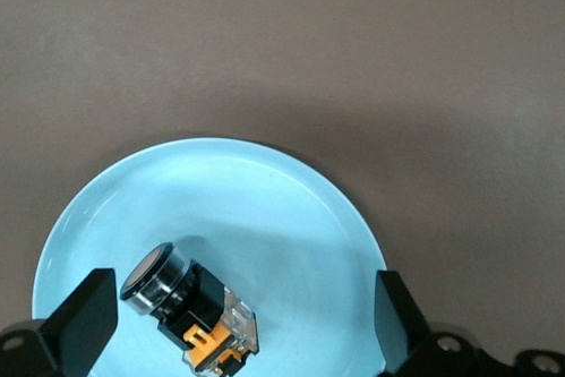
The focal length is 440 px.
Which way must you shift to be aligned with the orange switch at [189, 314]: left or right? Left
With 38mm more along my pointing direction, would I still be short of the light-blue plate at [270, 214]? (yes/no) Yes
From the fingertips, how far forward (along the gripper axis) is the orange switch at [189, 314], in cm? Roughly 4.0cm
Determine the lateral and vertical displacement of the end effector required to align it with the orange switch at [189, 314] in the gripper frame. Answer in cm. 2.9cm left, 2.9cm down
